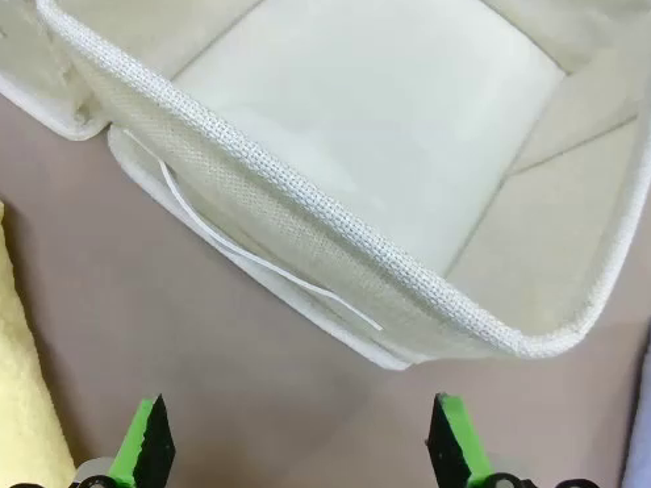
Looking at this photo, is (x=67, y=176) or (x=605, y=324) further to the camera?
(x=605, y=324)

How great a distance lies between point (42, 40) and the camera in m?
0.156

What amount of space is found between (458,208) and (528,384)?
4.63 inches

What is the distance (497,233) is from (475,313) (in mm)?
135

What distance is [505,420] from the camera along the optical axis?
26.3 cm

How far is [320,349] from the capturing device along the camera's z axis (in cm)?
25.1

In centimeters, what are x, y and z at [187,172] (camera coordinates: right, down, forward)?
(-5.0, -2.6, 16.9)

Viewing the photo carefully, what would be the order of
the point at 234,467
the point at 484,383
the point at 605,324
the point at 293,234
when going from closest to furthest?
the point at 293,234 → the point at 234,467 → the point at 484,383 → the point at 605,324

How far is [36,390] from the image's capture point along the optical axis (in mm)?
180

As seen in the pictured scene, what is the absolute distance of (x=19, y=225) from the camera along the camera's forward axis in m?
0.232

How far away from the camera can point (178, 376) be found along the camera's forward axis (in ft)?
0.764

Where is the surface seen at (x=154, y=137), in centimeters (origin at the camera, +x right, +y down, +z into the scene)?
(-5.9, -3.8, 15.7)

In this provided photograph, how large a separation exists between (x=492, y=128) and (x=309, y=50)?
130 mm

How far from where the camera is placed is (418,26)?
0.312 metres

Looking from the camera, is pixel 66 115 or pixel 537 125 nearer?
pixel 66 115

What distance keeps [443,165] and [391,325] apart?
0.477 feet

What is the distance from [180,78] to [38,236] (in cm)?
12.3

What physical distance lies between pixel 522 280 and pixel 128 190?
8.07 inches

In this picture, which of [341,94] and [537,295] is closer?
[537,295]

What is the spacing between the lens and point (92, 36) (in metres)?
0.122

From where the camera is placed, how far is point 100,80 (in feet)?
0.464

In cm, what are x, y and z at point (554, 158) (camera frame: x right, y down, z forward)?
(12.6, -4.8, 24.2)

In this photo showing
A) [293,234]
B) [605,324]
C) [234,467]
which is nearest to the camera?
[293,234]
